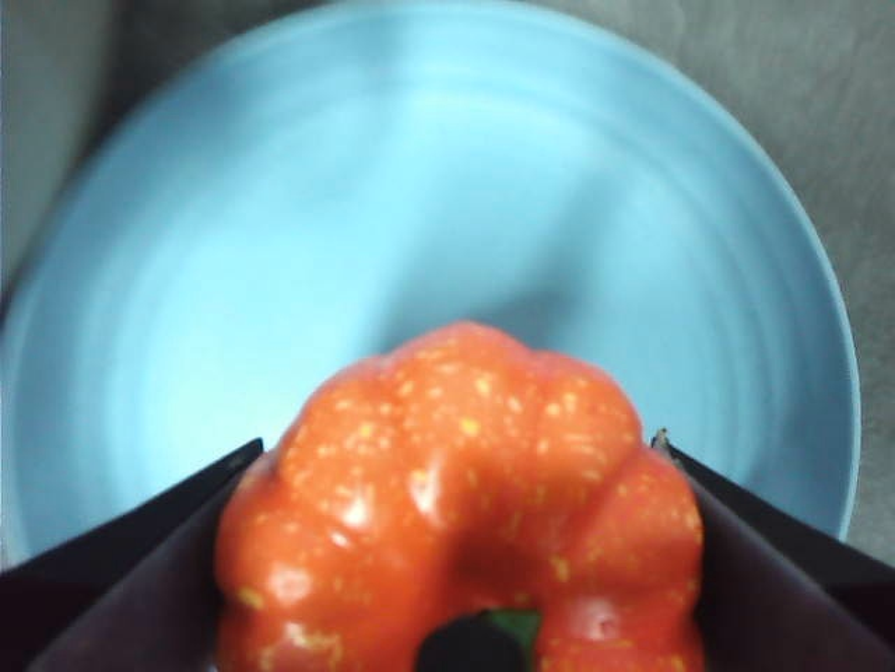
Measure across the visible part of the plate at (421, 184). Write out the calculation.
True span: about 19.3 cm
Edge pixels: (20, 285), (827, 262)
Span in pixels = sqrt((827 - 20)^2 + (285 - 262)^2) = 807 px
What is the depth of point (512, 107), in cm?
17.0
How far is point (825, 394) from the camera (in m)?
0.157
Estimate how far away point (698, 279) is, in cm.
17.1
